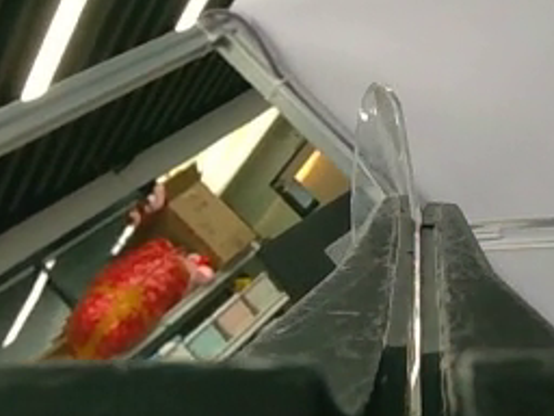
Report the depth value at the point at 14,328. around 409.0 centimetres
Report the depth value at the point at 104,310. around 389.8 centimetres
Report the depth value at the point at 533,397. around 3.3 centimetres
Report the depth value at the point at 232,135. around 439.4 centimetres
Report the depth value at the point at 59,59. around 340.2 centimetres
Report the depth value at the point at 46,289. around 419.3 centimetres
